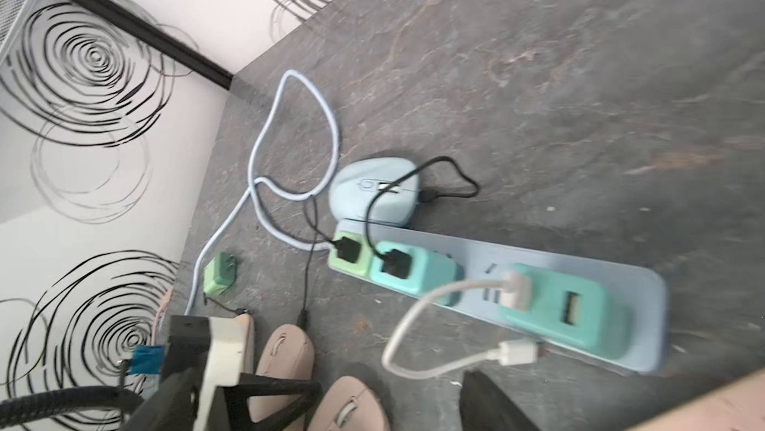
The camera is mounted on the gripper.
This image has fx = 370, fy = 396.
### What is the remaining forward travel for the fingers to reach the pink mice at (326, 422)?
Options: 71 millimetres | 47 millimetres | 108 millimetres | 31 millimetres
108 millimetres

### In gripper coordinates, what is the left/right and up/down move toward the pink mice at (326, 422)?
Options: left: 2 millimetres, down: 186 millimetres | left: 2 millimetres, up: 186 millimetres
left: 2 millimetres, down: 186 millimetres

